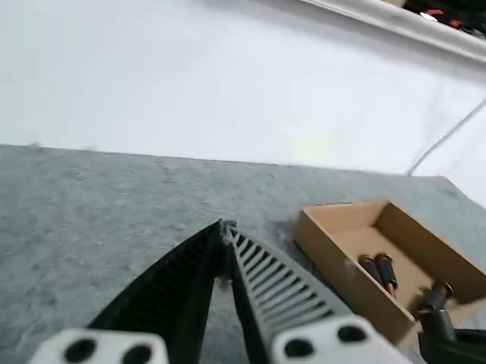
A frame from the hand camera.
- distance from camera to the point at (99, 158)?
[1] 23.1 centimetres
[2] 76.4 centimetres
[3] 139.0 centimetres
[4] 42.0 centimetres
- 4
- Please report the distance between the lens and the box near (334, 262).
[1] 33.1 centimetres
[2] 84.8 centimetres
[3] 53.0 centimetres
[4] 135.9 centimetres
- 1
- Let me know the depth of the point at (471, 71).
[1] 88.3 centimetres
[2] 184.0 centimetres
[3] 61.1 centimetres
[4] 127.4 centimetres
- 3
- From the camera's point of view, is the point at (452, 62) or the point at (449, 258) farther away?
[1] the point at (449, 258)
[2] the point at (452, 62)
- 2
- From where this photo was taken, how far away is the point at (188, 208)?
[1] 10.2 centimetres
[2] 19.7 centimetres
[3] 37.9 centimetres
[4] 5.3 centimetres
- 3
- depth of the point at (39, 246)
[1] 16.1 centimetres
[2] 27.8 centimetres
- 2
- Depth to the point at (318, 162), please.
[1] 60.0 centimetres
[2] 111.5 centimetres
[3] 207.3 centimetres
[4] 32.2 centimetres
- 1
- I need the actual distance from the point at (449, 258) to the point at (188, 208), not the on-screen one.
[1] 56.8 centimetres
[2] 29.5 centimetres
[3] 109.2 centimetres
[4] 15.3 centimetres
- 2
